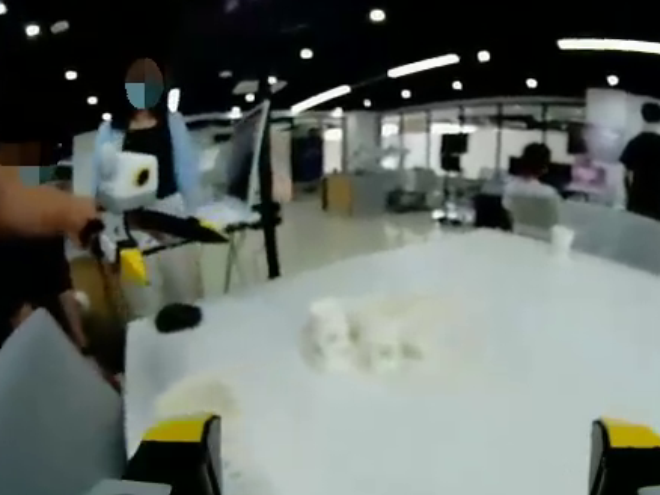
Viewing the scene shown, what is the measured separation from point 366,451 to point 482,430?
132 millimetres

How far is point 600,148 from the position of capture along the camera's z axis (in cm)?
229.0

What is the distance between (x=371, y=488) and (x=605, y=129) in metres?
3.716

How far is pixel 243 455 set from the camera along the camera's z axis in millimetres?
284

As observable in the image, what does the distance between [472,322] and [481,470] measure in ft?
1.045

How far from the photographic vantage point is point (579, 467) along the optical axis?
0.621 feet

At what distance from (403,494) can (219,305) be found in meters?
0.521

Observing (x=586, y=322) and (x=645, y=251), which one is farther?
(x=645, y=251)

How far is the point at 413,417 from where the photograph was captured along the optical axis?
318mm

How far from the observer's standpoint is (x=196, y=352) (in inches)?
18.84

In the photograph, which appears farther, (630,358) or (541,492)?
(630,358)

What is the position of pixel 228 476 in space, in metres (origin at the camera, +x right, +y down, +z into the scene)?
(-0.120, 0.226, 0.257)

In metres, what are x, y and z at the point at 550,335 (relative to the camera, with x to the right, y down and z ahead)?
(0.373, 0.147, 0.434)

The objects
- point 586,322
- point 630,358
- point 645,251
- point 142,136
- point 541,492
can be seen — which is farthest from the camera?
point 142,136

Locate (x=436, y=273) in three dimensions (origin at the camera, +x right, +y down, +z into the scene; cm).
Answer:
(26.0, 6.4, 75.2)

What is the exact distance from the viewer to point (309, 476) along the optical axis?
0.256 m

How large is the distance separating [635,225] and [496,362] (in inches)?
37.83

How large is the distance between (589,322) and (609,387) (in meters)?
0.214

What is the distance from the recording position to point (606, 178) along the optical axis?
7.537 ft

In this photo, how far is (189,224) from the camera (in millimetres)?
464

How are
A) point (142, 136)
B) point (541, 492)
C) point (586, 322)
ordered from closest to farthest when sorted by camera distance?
point (541, 492) → point (586, 322) → point (142, 136)

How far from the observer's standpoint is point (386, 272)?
78.0 centimetres

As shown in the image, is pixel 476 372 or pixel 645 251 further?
pixel 645 251
